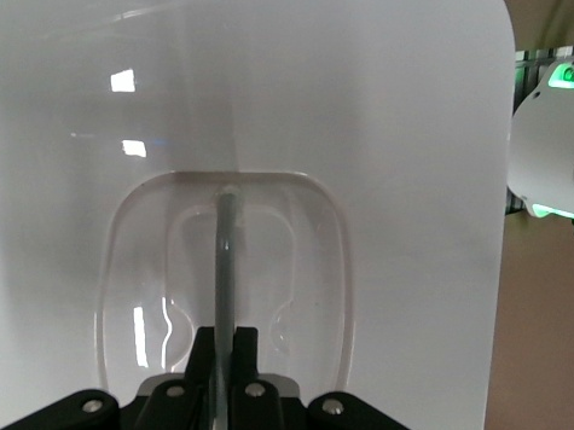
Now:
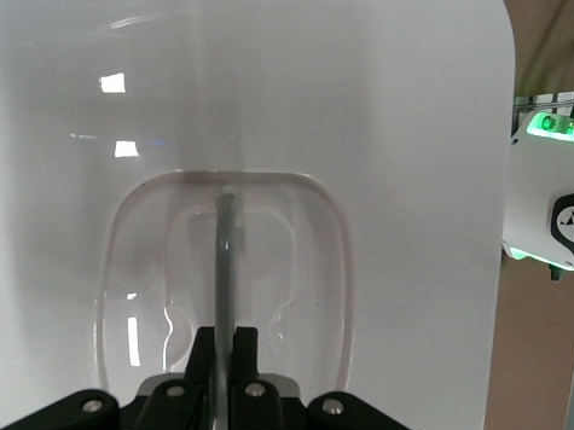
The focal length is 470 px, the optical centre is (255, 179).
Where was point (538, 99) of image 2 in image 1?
[558, 52]
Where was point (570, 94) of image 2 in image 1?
out of view
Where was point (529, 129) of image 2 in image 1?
[551, 82]
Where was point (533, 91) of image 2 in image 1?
[553, 43]
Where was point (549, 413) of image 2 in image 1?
[570, 375]
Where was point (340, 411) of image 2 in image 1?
on the gripper
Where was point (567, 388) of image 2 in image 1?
out of view
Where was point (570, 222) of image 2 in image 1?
out of view
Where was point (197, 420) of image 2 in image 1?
on the gripper
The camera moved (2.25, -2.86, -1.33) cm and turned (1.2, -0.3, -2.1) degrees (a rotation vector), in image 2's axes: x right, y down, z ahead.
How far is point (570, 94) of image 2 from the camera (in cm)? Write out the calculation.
Match in image 1: out of view, so can't triangulate
Estimated depth ≈ 56.9 cm
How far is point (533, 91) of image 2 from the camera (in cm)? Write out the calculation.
Match in image 1: (553, 43)
Lens distortion: small
Corrected for the turn = (553, 43) rotated by (-1.2, 0.3, 2.1) degrees = (559, 64)
Shift in y = 64 − 91 = -27 px
Pixels from centre = 64 − 179 = -115 px
Depth = (focal length × move down − pixels from centre × move ahead) ÷ shift = (470 × (-2.86) − (-115) × (-1.33)) ÷ (-27) = (-1344.2 − 152.95) ÷ (-27) = -1497.15 ÷ (-27) = 55.5 cm
